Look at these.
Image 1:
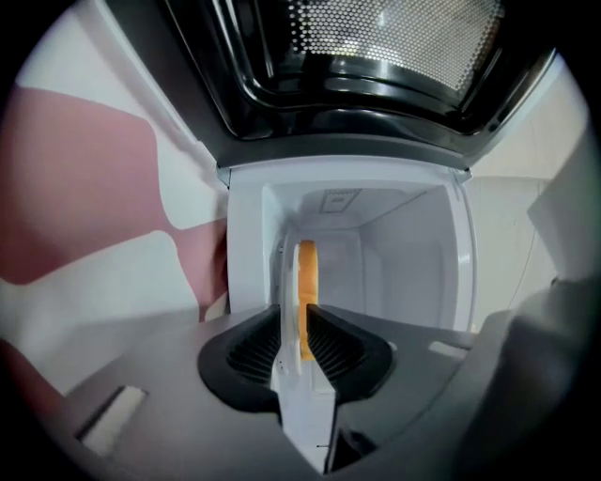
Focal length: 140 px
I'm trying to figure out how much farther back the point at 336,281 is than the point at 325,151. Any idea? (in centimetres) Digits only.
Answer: 25.0
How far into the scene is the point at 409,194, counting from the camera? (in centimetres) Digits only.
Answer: 13.7
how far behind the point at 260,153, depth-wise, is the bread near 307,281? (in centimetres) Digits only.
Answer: 4.2
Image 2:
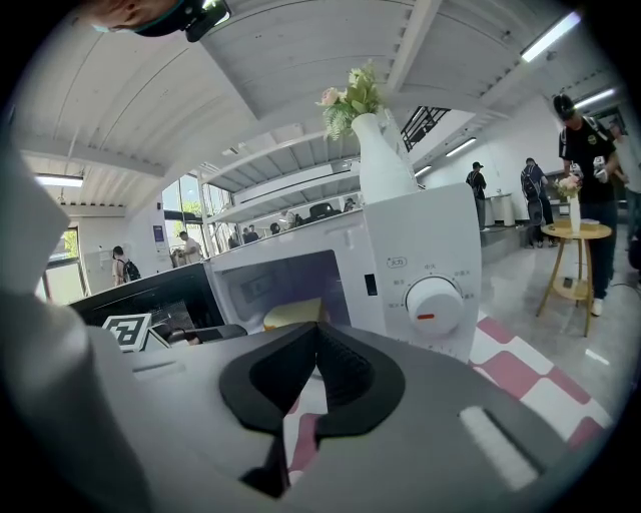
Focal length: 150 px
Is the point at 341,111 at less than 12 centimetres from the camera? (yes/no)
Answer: No
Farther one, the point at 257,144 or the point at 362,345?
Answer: point at 257,144
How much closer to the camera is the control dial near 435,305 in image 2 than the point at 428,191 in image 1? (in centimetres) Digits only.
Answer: 3.6
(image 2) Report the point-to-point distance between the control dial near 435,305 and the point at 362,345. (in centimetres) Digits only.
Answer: 5.4
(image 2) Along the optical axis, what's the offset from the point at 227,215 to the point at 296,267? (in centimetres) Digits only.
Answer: -81.7
